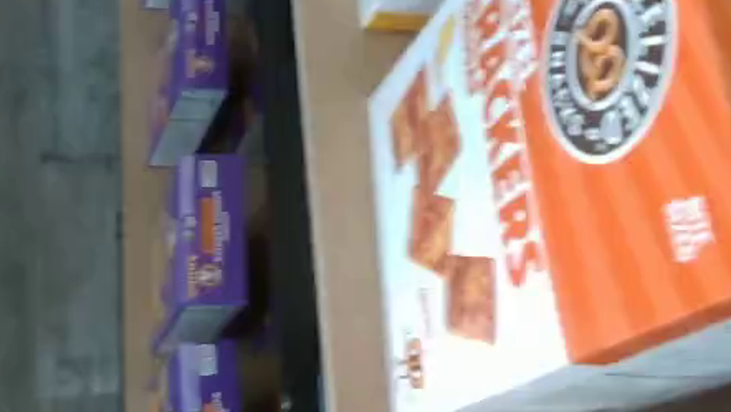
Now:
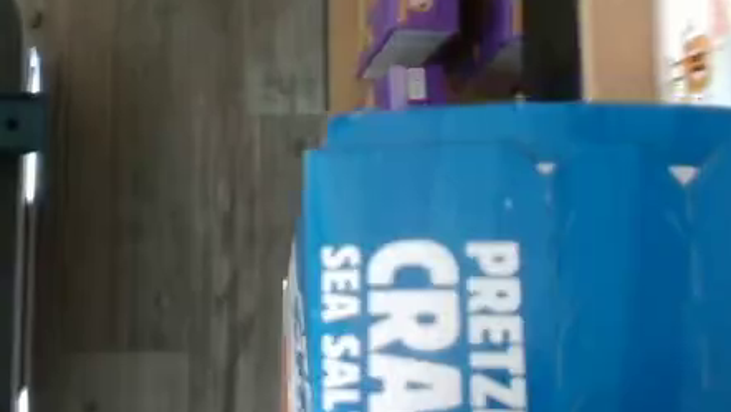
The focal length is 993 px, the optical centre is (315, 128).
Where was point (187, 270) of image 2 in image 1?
out of view
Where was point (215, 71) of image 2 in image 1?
[5, 355]
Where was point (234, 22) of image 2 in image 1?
[26, 302]
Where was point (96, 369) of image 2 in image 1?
out of view
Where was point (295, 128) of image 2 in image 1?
[89, 411]
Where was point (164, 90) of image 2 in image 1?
out of view
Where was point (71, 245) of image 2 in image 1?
out of view
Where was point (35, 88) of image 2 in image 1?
out of view
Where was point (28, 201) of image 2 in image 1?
out of view
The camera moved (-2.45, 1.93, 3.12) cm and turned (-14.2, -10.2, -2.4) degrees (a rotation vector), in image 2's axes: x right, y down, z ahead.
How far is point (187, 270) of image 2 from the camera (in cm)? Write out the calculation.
Same point in image 1: out of view, so can't triangulate
Depth: about 101.5 cm
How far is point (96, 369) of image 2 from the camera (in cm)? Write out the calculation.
Same point in image 1: out of view, so can't triangulate
Depth: about 98.6 cm
